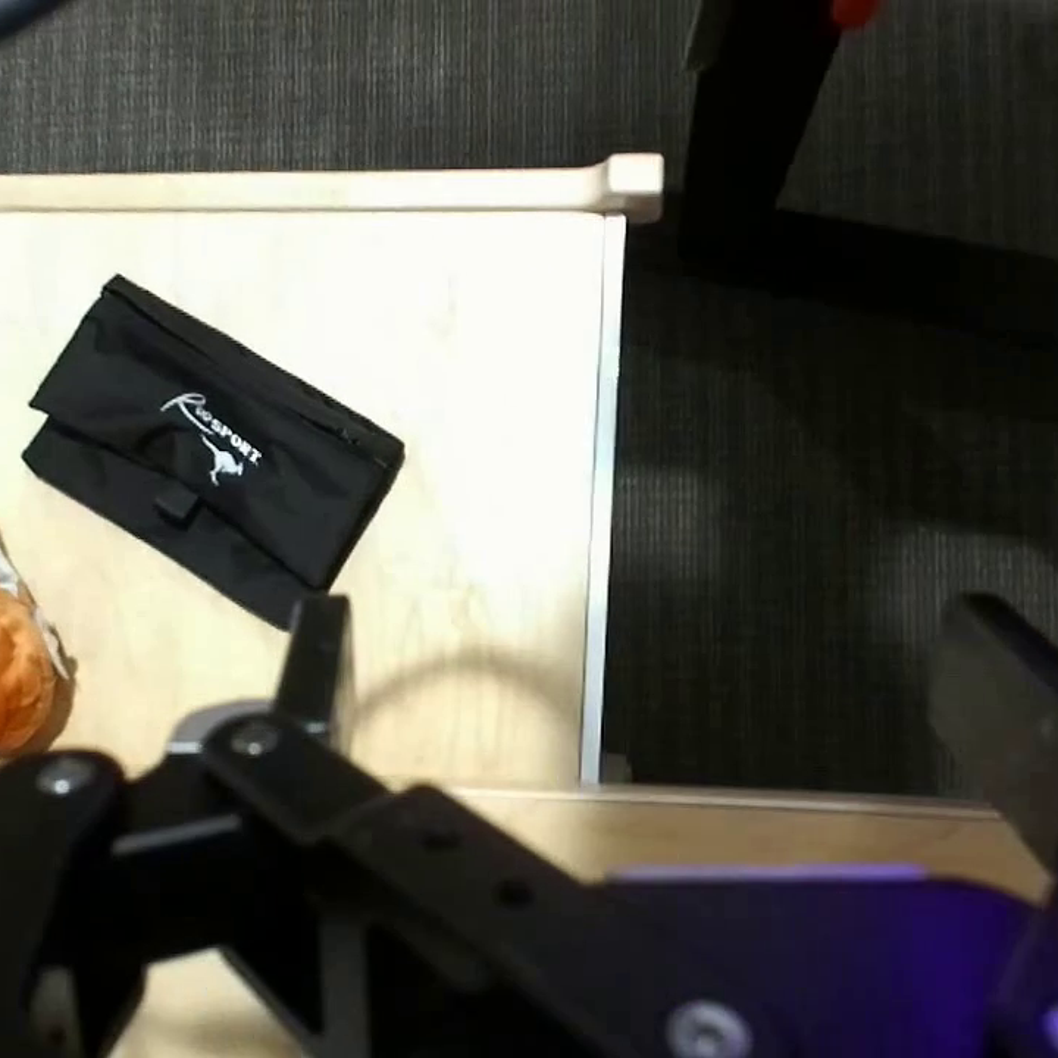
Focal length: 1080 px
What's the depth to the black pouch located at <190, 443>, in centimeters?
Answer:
50.5cm
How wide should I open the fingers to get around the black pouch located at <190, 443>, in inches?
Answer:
4.1in
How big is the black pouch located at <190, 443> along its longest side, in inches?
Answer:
6.6in
